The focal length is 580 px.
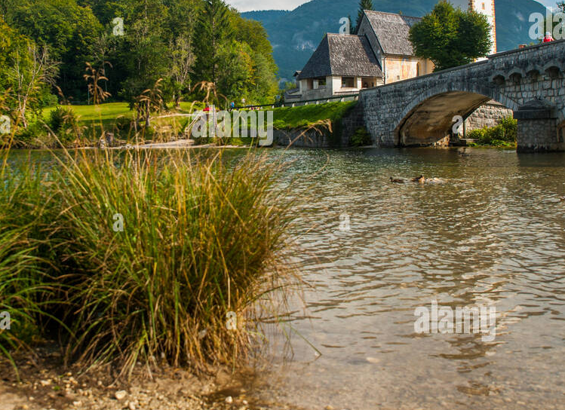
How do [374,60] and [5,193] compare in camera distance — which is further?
[374,60]

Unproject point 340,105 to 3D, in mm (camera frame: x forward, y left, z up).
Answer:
(45569, -4511, 7813)

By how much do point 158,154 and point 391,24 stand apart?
216ft

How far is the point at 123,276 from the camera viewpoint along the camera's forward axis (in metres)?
4.24

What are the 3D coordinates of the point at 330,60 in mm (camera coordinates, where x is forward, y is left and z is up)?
(60515, -4948, 15188)

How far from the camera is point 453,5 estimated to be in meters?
68.0

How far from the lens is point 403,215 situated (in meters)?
12.3

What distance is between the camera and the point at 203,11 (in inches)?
2430

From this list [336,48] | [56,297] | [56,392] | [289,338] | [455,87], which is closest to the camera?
[56,392]

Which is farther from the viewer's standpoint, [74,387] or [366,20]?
[366,20]

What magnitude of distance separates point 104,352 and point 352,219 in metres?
8.00

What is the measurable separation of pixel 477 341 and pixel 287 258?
5.94 ft

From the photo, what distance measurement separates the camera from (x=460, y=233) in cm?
1051

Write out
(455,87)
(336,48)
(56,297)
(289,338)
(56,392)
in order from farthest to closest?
1. (336,48)
2. (455,87)
3. (289,338)
4. (56,297)
5. (56,392)

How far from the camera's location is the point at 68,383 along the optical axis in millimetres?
3983

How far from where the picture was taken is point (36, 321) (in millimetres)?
4603

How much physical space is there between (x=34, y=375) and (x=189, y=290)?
1225mm

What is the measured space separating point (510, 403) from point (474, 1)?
69008mm

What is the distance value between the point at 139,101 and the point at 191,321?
2440 millimetres

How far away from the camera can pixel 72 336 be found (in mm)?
4331

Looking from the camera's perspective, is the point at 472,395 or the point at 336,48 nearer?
the point at 472,395

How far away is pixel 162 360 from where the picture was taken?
14.3 feet

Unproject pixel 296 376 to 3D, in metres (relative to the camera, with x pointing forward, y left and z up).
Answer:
(4.55, -0.09, -1.30)
